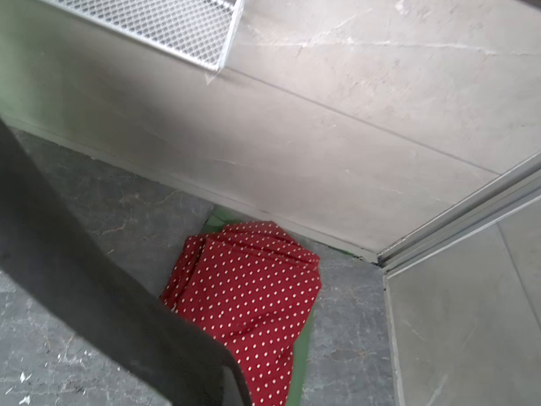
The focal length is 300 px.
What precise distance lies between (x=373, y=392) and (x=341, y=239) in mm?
255

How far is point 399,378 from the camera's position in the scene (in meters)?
0.565

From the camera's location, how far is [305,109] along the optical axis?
0.432 metres

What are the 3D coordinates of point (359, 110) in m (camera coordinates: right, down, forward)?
(0.112, -0.114, 0.429)

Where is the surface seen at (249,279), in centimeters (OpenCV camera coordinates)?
(-3.3, 10.3, 42.6)

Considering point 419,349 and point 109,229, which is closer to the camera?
point 109,229

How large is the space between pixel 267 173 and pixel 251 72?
0.172 metres

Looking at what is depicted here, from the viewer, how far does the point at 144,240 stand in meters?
0.447

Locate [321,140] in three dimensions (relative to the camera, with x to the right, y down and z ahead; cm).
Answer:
(7.0, -8.6, 46.9)

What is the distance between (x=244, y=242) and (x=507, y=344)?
14.20 inches

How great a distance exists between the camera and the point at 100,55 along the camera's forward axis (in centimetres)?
38.6

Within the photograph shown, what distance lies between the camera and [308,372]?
45.3 cm

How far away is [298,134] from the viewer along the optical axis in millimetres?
463

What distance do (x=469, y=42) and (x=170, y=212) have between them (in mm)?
434

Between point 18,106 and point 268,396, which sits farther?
point 18,106

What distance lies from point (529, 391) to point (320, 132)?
0.383 metres

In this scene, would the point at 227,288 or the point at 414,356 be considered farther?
the point at 414,356

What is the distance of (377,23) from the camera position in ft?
1.153

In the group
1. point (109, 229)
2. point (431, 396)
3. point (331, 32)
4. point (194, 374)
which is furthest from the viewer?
point (431, 396)

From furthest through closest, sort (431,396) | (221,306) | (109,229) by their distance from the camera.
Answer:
(431,396)
(109,229)
(221,306)

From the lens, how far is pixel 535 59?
1.236 ft

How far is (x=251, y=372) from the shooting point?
0.372 m

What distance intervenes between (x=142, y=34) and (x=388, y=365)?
555mm
